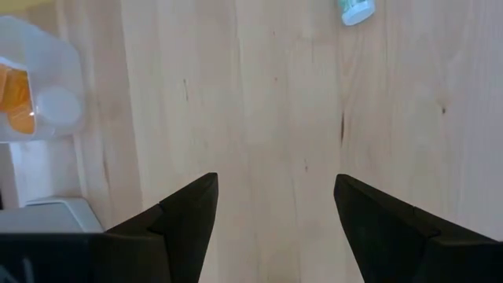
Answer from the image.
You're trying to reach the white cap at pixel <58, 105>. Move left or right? Left
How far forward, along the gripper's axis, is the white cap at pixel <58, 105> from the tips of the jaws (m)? 0.182 m
